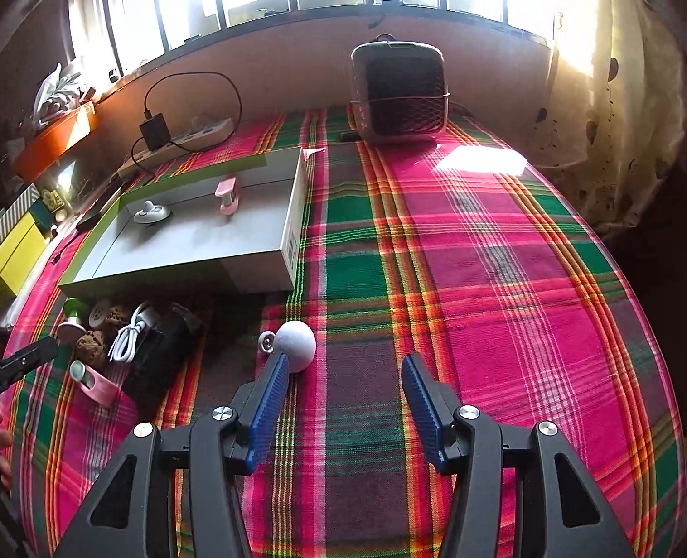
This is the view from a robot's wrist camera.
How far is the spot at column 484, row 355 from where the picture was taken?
132 millimeters
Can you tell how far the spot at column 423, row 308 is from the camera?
156 millimeters
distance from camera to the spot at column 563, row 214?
207 millimeters
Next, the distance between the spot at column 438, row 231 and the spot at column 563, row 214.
151 millimeters
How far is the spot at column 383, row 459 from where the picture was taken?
105 millimeters
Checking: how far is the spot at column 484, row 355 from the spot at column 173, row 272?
191 millimeters
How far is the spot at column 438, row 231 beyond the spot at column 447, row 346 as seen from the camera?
59 millimeters
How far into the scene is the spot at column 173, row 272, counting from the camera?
154 millimeters
